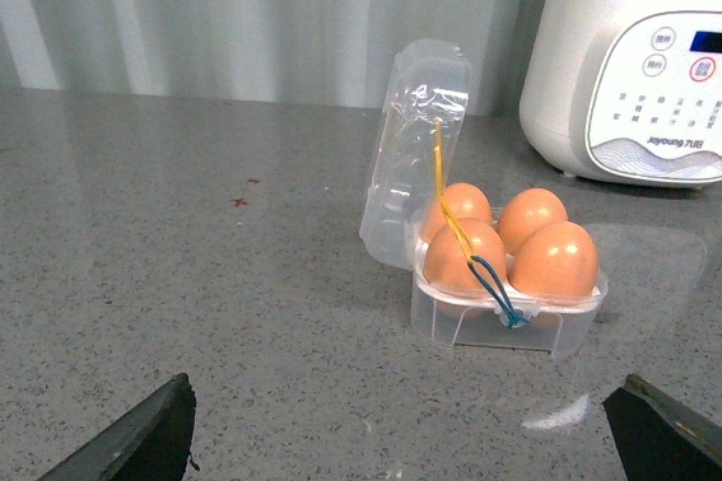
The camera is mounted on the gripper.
fingertip-nearest of the egg at pixel column 555, row 262, the white appliance at pixel column 643, row 88: the egg
